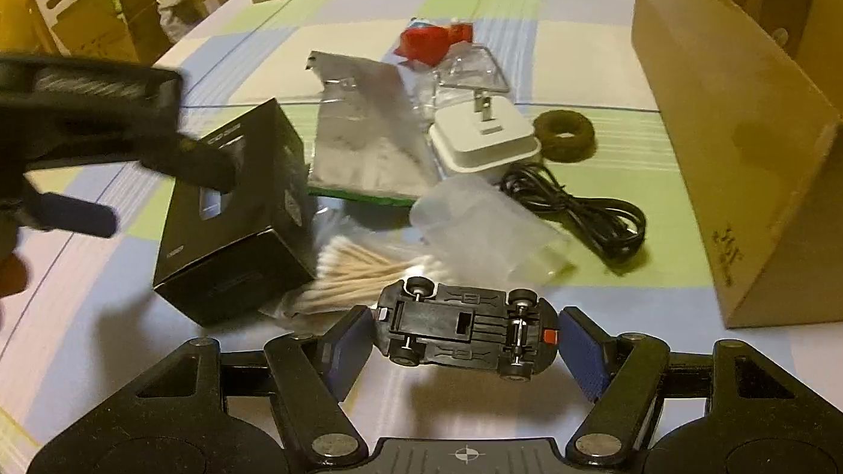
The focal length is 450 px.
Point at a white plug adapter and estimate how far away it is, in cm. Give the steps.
Location: (484, 141)
Edge pixels: (430, 144), (529, 121)
Size in pixels = sqrt((529 - 430)^2 + (144 - 121)^2) = 102 px
Actual size ≈ 6.7 cm
Distance from the camera = focal length * actual size / size in pixels = 450 * 6.7 / 102 = 29.6 cm
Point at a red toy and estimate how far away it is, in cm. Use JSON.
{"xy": [431, 40], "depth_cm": 37.2}
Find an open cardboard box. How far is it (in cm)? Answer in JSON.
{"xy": [767, 129], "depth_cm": 16.1}
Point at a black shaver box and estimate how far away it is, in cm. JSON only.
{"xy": [238, 212], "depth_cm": 19.6}
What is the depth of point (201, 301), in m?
0.198
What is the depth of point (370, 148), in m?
0.259
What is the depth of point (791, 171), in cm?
14.3
